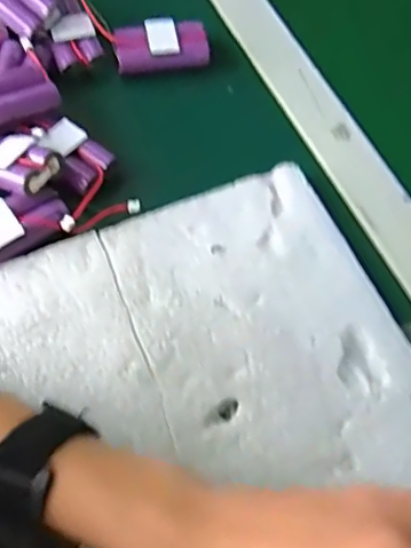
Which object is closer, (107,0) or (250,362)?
(250,362)

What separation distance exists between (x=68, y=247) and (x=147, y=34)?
0.175 meters

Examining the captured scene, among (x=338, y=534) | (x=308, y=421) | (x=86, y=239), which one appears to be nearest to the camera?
(x=338, y=534)

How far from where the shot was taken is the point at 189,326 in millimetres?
380

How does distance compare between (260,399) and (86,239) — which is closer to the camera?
(260,399)

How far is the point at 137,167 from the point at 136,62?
8.2 cm

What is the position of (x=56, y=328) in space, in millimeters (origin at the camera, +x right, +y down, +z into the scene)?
(-87, 33, 372)

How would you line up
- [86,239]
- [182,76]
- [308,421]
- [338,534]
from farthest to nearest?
[182,76] > [86,239] > [308,421] > [338,534]

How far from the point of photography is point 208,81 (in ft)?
1.605

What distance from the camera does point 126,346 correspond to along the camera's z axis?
0.371m

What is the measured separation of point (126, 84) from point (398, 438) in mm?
314

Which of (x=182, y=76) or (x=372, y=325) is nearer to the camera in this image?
(x=372, y=325)

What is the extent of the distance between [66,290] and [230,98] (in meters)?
0.190

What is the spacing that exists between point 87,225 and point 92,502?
0.210 meters

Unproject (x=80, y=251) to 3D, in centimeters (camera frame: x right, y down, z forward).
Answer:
(-7.8, -1.3, 40.6)

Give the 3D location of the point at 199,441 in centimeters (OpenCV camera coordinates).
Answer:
(-0.3, 9.3, 34.8)

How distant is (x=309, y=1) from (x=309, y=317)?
0.654 metres

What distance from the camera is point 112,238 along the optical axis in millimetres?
408

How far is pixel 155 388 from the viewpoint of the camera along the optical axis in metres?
0.360

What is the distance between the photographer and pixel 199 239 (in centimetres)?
41.1

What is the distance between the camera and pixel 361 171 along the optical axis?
45.9 centimetres

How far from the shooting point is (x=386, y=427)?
13.96 inches

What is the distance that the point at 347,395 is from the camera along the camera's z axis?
36.4 centimetres
